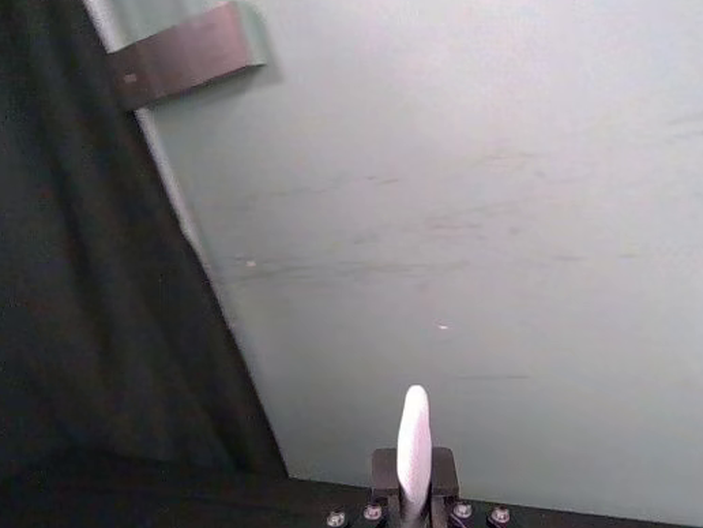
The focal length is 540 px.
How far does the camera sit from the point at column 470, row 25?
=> It's 64.0 centimetres away.
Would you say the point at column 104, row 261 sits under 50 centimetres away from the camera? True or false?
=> false
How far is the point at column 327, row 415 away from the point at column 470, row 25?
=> ~70.1 centimetres
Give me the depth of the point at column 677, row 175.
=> 60.3 centimetres from the camera.
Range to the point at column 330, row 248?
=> Maybe 85.7 centimetres.
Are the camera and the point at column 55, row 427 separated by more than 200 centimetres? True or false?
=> false
